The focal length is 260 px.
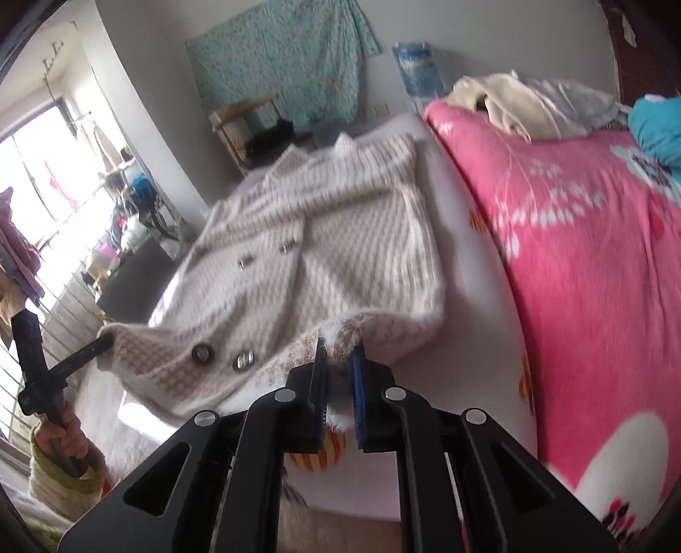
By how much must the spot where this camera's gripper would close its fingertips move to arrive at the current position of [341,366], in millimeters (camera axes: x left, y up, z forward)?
(0, 2, -24)

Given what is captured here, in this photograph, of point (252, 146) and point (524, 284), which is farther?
point (252, 146)

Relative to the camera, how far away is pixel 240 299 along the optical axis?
1.042 ft

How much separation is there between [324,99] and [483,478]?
2.096 metres

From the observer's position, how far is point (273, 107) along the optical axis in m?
1.354

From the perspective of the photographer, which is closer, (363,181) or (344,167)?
(363,181)

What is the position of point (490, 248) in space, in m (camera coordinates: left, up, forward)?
(-0.165, 0.036, 0.249)

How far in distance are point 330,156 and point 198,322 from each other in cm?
44.3

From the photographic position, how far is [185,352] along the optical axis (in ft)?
0.896

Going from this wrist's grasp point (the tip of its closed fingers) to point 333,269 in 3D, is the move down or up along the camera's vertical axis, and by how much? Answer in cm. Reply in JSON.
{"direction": "up", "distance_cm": 5.0}

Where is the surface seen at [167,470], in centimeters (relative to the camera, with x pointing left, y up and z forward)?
(4.4, -4.9, 4.4)

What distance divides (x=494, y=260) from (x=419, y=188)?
162mm

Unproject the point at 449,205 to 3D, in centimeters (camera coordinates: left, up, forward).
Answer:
(-14.1, 9.7, 30.4)

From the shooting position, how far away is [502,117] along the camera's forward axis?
372 millimetres

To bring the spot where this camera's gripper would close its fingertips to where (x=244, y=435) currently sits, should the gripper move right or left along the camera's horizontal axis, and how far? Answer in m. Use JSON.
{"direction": "left", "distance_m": 0.025}

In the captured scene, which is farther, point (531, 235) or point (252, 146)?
point (252, 146)

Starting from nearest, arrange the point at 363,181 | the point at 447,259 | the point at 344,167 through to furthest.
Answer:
the point at 447,259 → the point at 363,181 → the point at 344,167

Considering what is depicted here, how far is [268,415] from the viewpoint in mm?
65

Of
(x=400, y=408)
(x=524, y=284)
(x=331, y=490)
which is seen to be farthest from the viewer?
(x=524, y=284)

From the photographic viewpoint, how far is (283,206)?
417 millimetres

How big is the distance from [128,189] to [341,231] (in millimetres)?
2061

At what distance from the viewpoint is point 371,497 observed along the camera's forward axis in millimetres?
153

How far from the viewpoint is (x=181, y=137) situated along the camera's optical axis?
52.23 inches

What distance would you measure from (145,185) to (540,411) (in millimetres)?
2273

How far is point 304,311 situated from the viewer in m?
0.272

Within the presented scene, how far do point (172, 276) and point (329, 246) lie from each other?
4.761ft

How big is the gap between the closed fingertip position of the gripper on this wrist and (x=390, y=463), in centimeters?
11.9
